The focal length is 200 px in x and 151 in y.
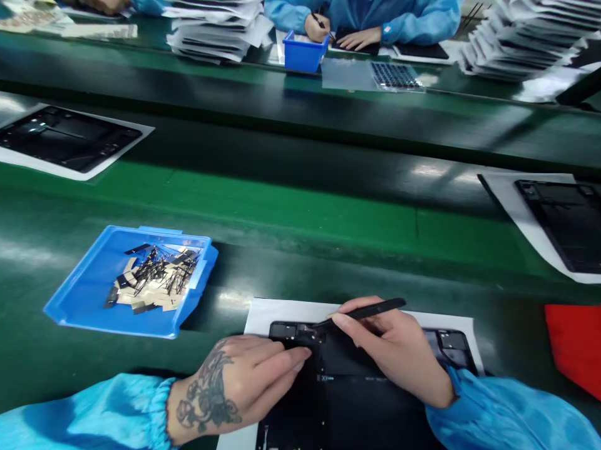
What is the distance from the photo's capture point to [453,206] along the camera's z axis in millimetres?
393

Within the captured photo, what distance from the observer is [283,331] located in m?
0.237

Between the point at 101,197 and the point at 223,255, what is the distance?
0.249 meters

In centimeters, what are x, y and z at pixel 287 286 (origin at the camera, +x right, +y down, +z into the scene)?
(-1.9, 11.0, 26.7)

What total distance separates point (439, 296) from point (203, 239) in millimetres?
331

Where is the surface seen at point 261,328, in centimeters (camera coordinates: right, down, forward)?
(-4.8, 16.5, 23.6)

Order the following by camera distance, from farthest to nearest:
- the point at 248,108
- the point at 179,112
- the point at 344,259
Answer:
the point at 248,108, the point at 179,112, the point at 344,259

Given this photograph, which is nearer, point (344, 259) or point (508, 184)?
point (344, 259)

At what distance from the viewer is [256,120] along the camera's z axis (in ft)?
1.370

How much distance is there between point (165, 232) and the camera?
22.2 cm

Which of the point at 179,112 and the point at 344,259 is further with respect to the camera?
the point at 179,112

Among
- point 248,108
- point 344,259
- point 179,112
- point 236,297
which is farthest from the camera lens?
point 248,108

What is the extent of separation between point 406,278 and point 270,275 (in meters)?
0.193

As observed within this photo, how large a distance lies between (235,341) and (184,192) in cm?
30.4

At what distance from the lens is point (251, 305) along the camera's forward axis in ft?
0.822

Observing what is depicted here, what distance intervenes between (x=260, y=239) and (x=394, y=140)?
423 mm

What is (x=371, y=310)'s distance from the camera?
8.23 inches

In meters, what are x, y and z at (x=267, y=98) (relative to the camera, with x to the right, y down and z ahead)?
(-0.109, -0.539, 0.627)

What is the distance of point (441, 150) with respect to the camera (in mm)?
466

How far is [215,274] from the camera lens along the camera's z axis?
10.60 inches

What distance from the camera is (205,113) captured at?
1.357 ft

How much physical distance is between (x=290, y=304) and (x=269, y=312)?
0.094 feet

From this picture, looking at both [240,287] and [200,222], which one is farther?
[200,222]
